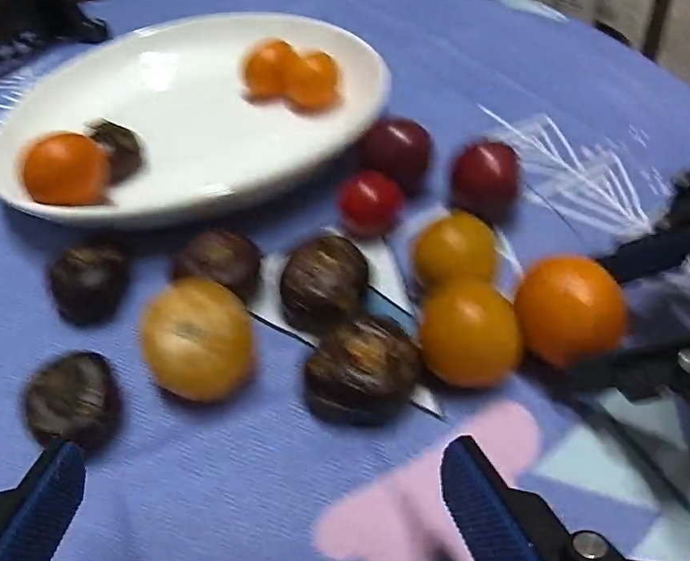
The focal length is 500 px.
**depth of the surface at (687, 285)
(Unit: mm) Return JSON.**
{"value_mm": 209}

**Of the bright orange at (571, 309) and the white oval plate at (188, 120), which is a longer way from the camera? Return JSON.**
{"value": "white oval plate"}

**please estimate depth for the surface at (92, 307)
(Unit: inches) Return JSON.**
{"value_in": 7.5}

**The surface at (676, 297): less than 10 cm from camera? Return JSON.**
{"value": false}

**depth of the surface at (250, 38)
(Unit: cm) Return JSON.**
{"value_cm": 35.6}

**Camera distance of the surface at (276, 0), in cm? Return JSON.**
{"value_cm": 47.4}

